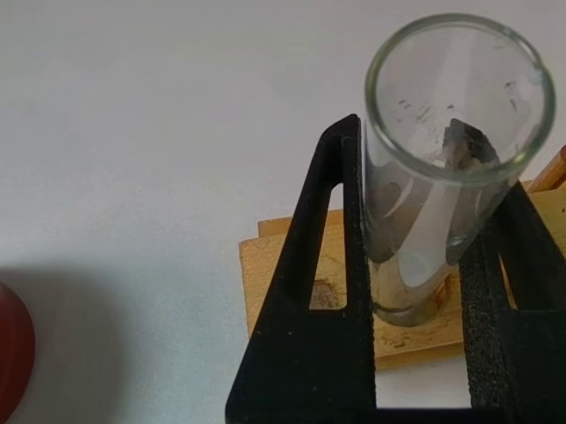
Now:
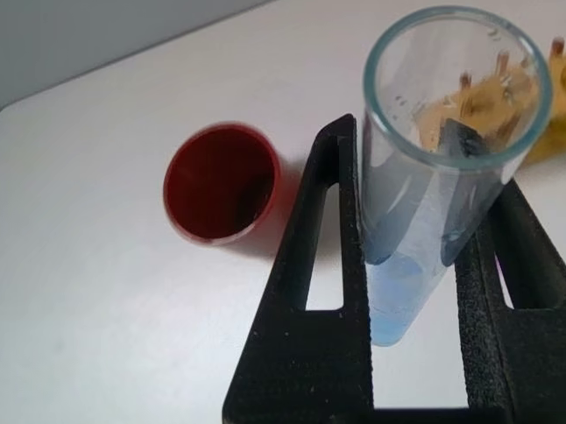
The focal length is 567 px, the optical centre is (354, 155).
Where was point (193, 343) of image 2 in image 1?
out of view
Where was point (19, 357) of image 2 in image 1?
out of view
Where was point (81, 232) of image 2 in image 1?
out of view
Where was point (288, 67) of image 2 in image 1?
[72, 84]
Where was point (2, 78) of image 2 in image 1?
out of view
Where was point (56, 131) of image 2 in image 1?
out of view
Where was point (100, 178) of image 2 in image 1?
out of view
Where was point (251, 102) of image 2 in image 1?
out of view
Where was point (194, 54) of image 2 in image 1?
out of view
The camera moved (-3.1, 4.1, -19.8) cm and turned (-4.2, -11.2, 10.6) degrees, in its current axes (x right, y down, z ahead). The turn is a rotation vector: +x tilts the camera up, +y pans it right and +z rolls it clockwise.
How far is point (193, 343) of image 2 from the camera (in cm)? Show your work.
Same point in image 1: out of view, so can't triangulate
Estimated depth ≈ 43.1 cm
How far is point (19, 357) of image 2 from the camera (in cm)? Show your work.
Same point in image 1: out of view, so can't triangulate
Estimated depth ≈ 46.2 cm
